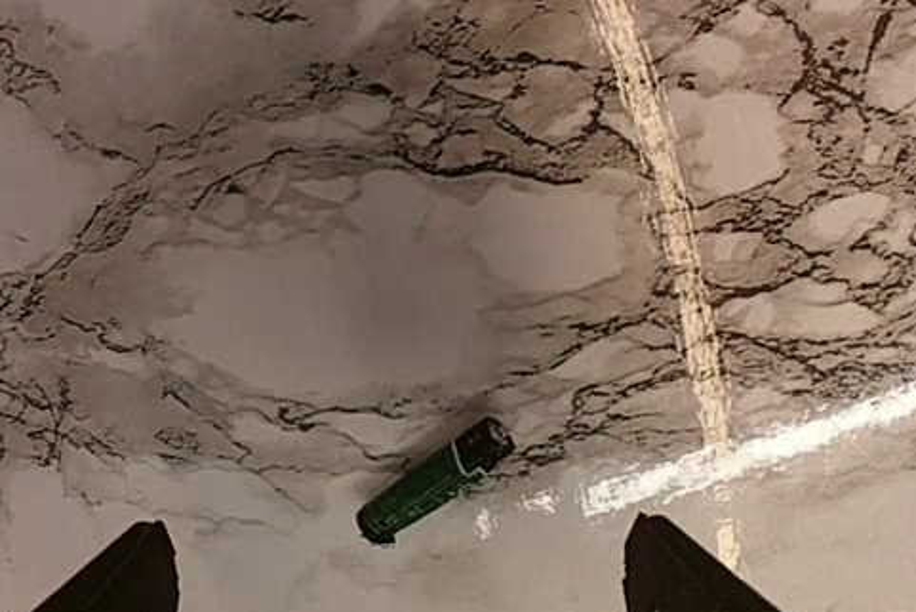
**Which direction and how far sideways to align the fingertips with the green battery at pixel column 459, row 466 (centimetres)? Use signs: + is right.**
1.4

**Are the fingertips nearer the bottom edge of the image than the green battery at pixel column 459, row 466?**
yes

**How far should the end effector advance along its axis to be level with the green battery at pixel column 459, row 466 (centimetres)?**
3.8

